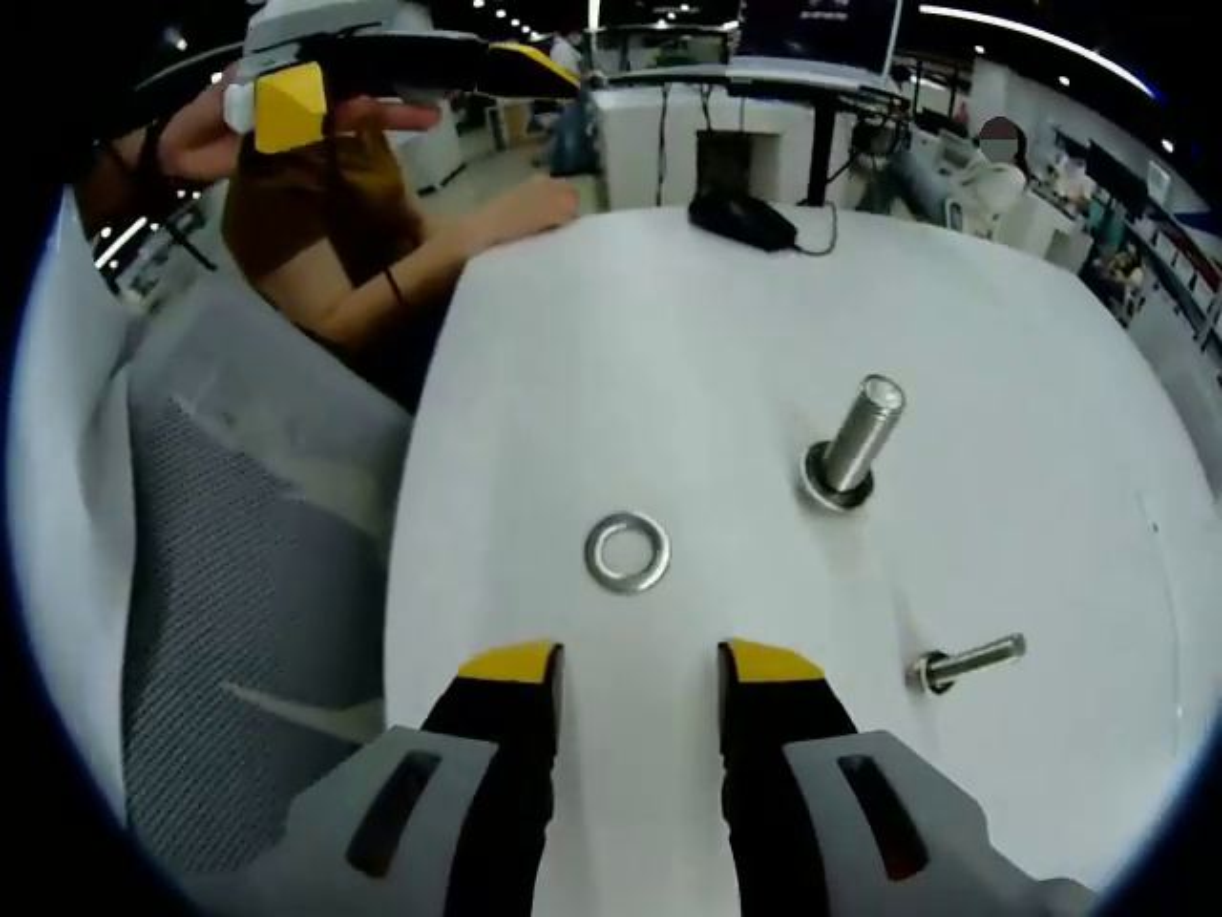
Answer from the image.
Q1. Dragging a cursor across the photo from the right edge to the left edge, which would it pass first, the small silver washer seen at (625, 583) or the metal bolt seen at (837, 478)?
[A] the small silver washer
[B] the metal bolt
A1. [B] the metal bolt

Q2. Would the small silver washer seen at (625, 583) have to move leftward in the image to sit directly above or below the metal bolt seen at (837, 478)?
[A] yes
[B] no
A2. [B] no

